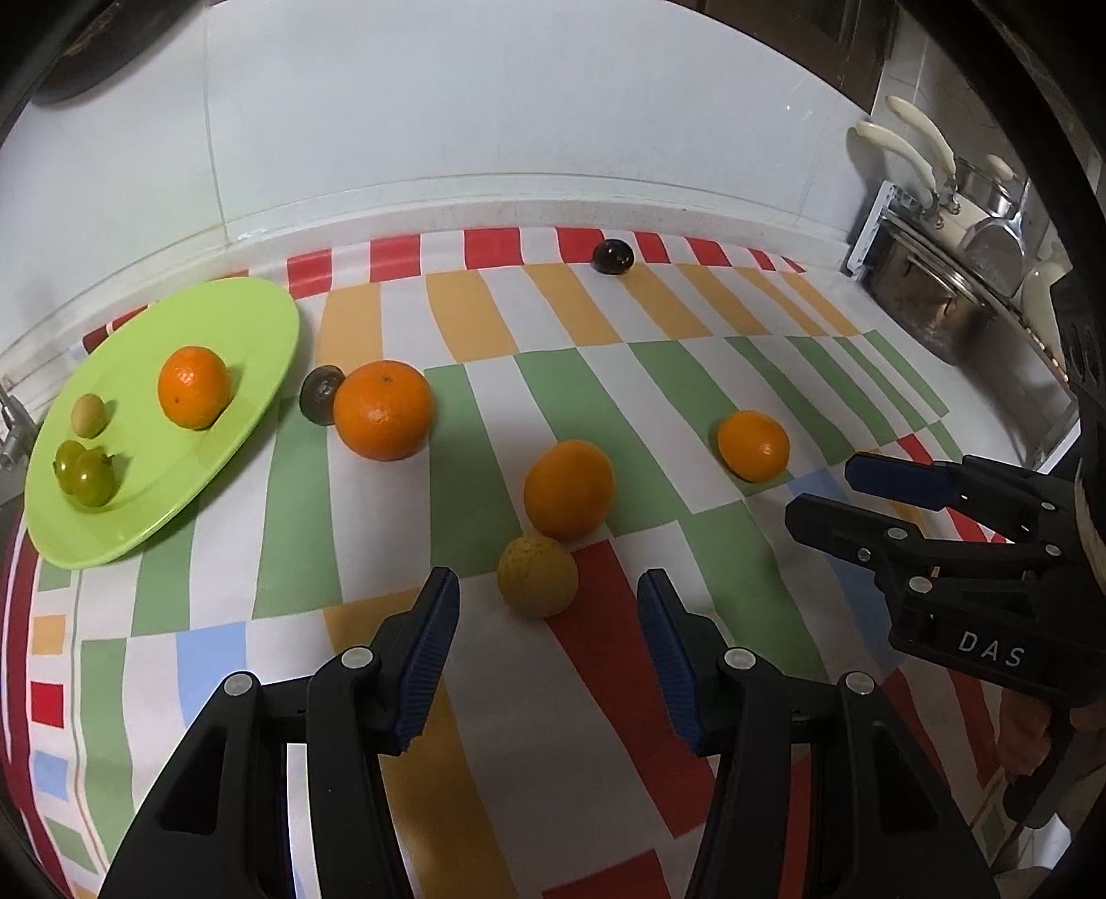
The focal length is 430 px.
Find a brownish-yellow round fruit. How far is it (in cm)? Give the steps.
Location: (536, 572)
Edge pixels: (537, 534), (537, 617)
Size in the image = 617 − 534 = 83 px
True size ≈ 2.6 cm
Depth = focal length × true size ÷ size in the image = 430 × 2.6 ÷ 83 = 13.5 cm
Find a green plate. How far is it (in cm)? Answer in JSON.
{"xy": [247, 319], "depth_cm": 19.9}
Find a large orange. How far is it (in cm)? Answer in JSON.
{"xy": [386, 404], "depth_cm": 14.8}
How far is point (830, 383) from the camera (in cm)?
25.3
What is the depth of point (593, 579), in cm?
14.6
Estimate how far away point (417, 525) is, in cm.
15.1
